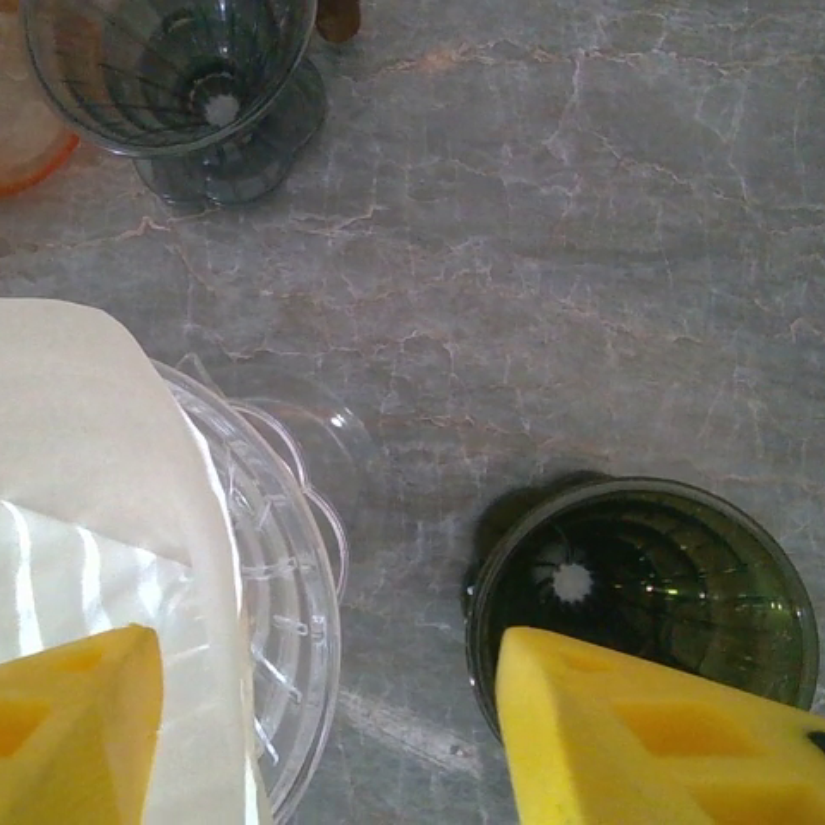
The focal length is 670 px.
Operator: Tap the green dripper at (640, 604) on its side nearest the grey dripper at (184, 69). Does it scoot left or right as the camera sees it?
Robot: Right.
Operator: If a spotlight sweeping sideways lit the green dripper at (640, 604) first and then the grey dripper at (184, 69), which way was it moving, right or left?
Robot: Left.
